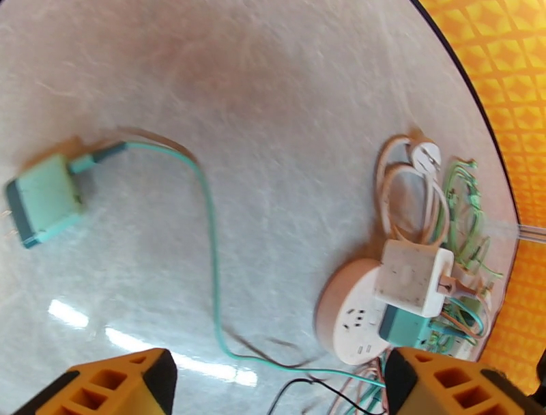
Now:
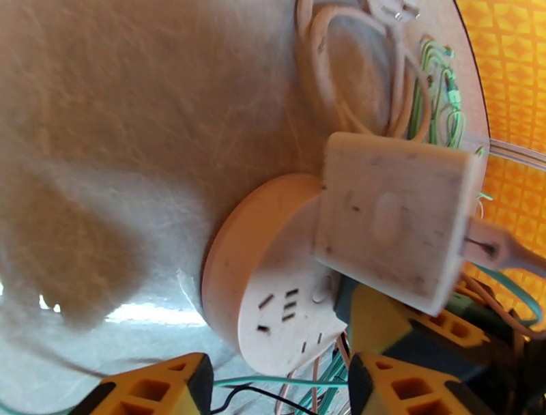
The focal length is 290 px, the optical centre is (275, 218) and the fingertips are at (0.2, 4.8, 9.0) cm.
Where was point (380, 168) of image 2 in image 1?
[405, 255]
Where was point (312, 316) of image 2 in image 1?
[368, 330]
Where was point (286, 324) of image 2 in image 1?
[356, 328]
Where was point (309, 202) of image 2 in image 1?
[374, 269]
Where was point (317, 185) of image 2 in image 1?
[379, 262]
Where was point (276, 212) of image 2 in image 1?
[358, 273]
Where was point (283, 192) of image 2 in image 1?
[361, 265]
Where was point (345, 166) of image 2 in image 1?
[391, 254]
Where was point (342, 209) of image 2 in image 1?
[389, 272]
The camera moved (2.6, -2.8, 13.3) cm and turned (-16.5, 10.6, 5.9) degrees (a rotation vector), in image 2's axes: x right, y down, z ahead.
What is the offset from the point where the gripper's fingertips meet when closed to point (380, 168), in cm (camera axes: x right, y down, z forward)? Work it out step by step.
Same point in image 1: (405, 255)
Lens distortion: too large to triangulate
Depth ≈ 9.0 cm
Right of the camera ≈ 3.5 cm
Down from the camera ≈ -1.7 cm
Offset = (right, down, depth) - fingertips = (3.5, -1.7, 9.0) - (0.2, 4.8, 9.0) = (3.3, -6.5, 0.0) cm
Between the fingers? no
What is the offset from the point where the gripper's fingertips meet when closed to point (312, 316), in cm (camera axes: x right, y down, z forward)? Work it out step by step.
Same point in image 1: (368, 330)
Lens distortion: too large to triangulate
Depth ≈ 13.5 cm
Right of the camera ≈ 1.9 cm
Down from the camera ≈ 4.8 cm
Offset = (right, down, depth) - fingertips = (1.9, 4.8, 13.5) - (0.2, 4.8, 9.0) = (1.7, 0.0, 4.5) cm
Between the fingers? no
